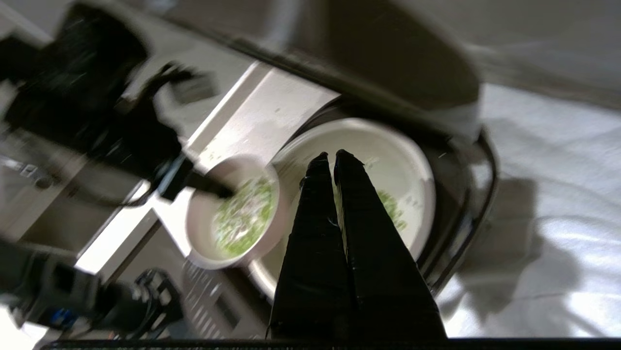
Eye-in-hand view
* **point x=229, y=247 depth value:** 35.7 centimeters
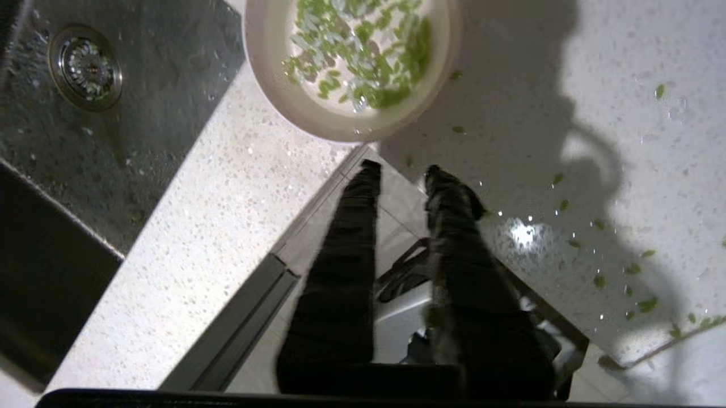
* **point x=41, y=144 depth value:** 56.6 centimeters
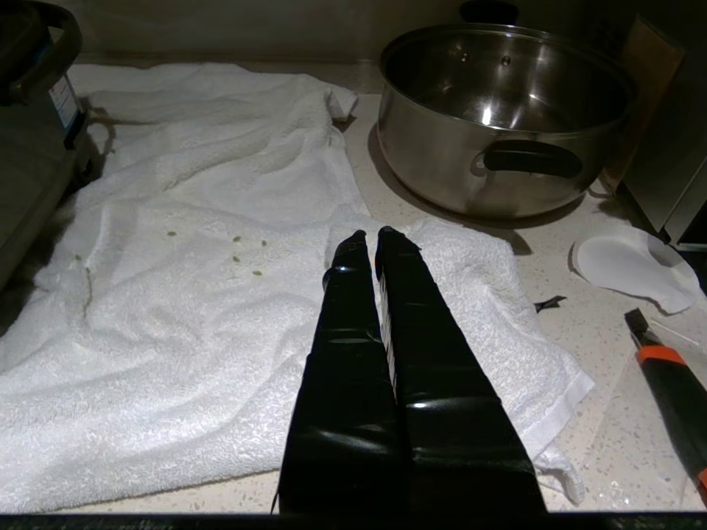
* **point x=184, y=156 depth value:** 50.6 centimeters
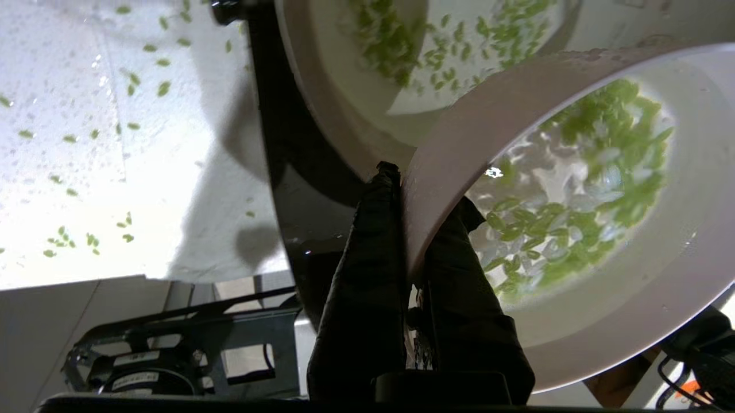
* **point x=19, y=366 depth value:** 64.5 centimeters
